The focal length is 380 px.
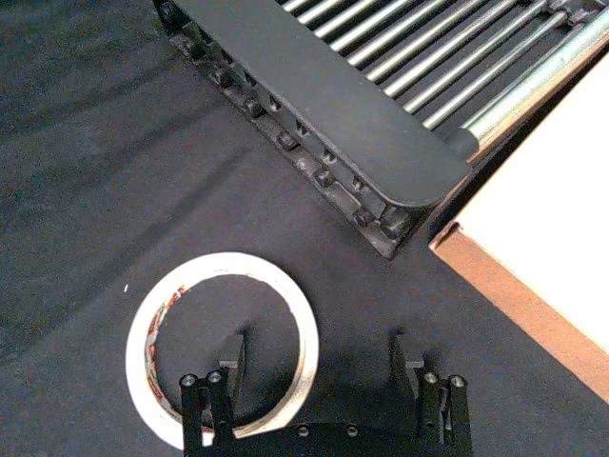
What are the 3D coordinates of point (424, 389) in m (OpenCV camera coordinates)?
(0.048, 0.063, 0.150)

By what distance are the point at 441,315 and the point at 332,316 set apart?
0.185 feet

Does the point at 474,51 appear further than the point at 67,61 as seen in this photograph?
No

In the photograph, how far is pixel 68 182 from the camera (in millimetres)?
224

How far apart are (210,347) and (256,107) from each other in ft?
0.459

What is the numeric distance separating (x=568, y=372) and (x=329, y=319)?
4.75 inches

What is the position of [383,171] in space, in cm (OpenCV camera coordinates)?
(2.5, -2.1, 12.4)

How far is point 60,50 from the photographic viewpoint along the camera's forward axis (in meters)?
0.262

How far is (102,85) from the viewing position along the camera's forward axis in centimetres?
25.1

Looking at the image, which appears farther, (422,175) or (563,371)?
(563,371)

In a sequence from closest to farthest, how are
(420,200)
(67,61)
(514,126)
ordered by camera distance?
(420,200) → (514,126) → (67,61)

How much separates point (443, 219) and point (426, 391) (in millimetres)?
100

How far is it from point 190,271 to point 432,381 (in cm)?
12.6

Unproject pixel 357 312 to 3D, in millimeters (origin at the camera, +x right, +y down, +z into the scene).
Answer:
(26, 41, 195)

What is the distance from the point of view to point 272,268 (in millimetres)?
193

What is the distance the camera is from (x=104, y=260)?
20.6 cm

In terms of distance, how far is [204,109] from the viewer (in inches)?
9.56

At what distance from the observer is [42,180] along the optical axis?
224 mm

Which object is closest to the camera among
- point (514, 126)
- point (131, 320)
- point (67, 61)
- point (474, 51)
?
point (514, 126)

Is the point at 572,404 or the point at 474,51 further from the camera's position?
the point at 474,51

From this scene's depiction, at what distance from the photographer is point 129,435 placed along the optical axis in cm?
17.4

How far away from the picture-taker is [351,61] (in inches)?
9.34

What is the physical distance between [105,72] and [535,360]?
12.38 inches
